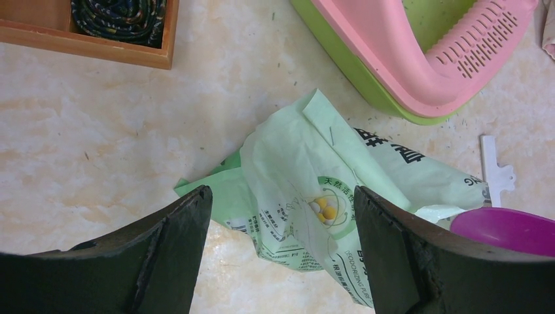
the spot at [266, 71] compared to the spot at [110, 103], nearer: the spot at [110, 103]
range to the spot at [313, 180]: 19.7 cm
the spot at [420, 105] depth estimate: 31.9 cm
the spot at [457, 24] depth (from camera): 35.2 cm
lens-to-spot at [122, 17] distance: 26.1 cm
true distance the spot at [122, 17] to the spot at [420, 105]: 32.0 cm
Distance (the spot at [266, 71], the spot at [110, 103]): 18.4 cm
